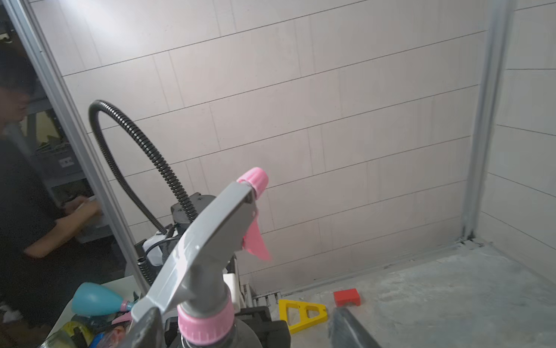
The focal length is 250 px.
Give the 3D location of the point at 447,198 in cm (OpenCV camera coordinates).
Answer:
(50.7, 6.9, 83.8)

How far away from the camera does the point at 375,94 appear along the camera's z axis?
67.6 centimetres

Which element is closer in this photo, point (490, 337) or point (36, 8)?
point (36, 8)

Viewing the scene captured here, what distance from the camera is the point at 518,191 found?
718 mm

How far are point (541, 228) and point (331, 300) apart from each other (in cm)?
52.7

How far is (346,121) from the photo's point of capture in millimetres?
686

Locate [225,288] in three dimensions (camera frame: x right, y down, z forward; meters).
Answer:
(-0.033, 0.066, 0.151)

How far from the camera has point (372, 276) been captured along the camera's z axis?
30.72 inches

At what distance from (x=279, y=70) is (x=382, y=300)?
2.008 ft

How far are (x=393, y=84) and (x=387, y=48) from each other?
0.083 m

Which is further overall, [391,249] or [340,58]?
[391,249]

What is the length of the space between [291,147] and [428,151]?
39.5cm

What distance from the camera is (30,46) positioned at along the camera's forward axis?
448 millimetres

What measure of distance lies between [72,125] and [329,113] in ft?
2.011

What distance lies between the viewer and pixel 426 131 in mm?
742

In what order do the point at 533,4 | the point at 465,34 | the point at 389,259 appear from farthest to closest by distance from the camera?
the point at 389,259 → the point at 465,34 → the point at 533,4

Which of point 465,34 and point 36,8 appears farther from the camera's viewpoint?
point 465,34

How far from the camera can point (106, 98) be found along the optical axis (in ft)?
1.765

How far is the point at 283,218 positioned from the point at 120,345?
27.05 inches

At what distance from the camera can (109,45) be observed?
1.662 ft

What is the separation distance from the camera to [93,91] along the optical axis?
52.8 centimetres

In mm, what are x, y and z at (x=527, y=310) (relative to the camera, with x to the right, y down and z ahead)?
(552, 285, 641)

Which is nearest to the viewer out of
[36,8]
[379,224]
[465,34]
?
[36,8]
